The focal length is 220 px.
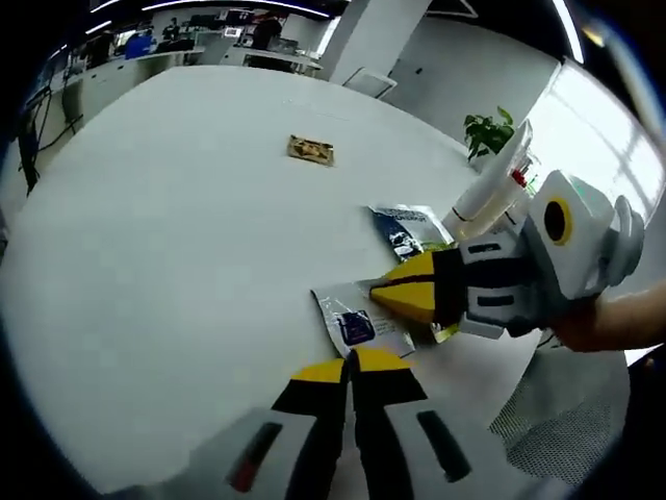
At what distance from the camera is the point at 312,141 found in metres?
0.292

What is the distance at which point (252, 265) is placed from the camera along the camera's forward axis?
141mm

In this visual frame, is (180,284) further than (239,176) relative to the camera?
No

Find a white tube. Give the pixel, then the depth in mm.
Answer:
[489,188], 206 mm

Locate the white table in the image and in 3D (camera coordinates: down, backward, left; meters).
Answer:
(156, 271), at (0.014, -0.106, 0.117)

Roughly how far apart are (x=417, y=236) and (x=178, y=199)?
23.7 cm

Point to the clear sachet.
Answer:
[354, 323]

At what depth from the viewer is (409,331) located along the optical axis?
0.153 meters

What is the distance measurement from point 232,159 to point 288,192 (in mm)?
77

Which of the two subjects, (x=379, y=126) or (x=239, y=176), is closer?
(x=239, y=176)

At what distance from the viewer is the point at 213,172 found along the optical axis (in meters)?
0.180

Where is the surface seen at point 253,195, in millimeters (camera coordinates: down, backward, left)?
(-48, -181, 74)

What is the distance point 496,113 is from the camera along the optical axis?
1638 mm

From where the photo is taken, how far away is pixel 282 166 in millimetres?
224

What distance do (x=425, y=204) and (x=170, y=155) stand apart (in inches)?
13.32

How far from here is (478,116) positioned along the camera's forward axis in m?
0.761

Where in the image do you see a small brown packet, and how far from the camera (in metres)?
(311, 150), 0.271 metres

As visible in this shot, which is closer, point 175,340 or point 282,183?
point 175,340

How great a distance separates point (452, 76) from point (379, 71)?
99.6 centimetres

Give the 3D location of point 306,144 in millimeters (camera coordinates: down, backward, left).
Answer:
(-145, -277, 43)

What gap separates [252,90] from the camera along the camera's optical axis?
392 mm
